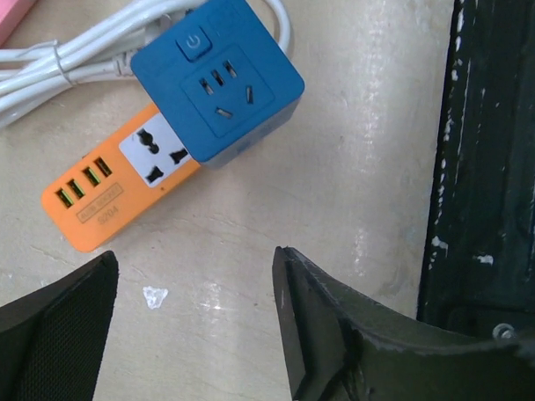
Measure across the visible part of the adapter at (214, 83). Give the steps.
Real size ≈ 5.8 cm
Edges: (166, 118), (275, 40)
Size in pixels = sqrt((275 - 166)^2 + (118 - 40)^2) = 134 px
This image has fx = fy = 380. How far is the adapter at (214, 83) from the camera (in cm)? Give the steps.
Distance = focal length * real size / size in pixels = 380 * 5.8 / 134 = 16.4 cm
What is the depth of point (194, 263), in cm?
26.1
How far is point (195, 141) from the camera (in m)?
0.17
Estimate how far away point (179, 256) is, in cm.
26.1
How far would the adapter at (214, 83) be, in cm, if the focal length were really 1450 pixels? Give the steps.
Distance = focal length * real size / size in pixels = 1450 * 5.8 / 134 = 62.8 cm
